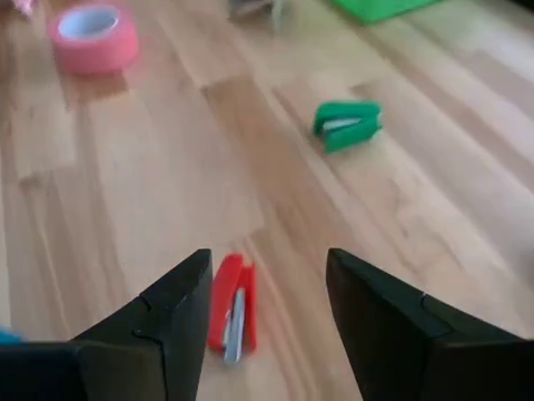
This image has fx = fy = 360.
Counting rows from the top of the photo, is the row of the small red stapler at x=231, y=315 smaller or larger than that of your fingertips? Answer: larger
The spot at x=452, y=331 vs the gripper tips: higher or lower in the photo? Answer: lower
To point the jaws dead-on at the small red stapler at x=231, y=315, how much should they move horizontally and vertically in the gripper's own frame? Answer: 14 mm left, then 46 mm down
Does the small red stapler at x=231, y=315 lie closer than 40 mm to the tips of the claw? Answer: no
